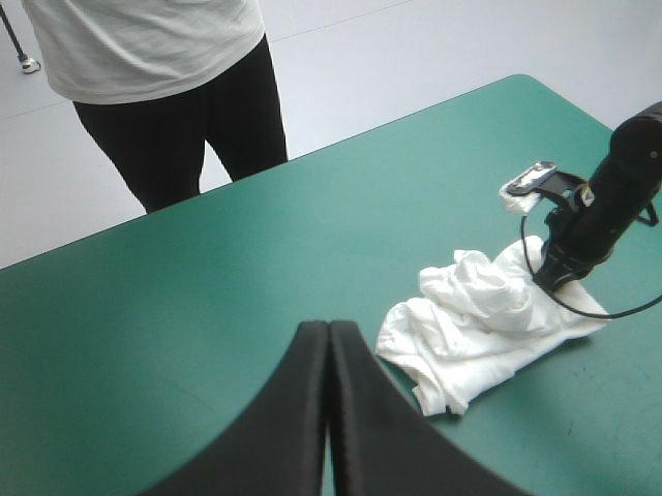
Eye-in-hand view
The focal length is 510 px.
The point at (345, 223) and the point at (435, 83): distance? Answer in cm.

Somewhere around 179.4 cm.

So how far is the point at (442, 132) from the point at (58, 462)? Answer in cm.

That's roughly 68.0 cm.

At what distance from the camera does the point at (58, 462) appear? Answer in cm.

That's 50.7 cm.

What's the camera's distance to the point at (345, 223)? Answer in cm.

That's 70.9 cm.

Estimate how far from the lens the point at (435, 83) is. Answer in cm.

Around 232.0 cm.

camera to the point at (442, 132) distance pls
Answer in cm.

Around 83.9 cm.

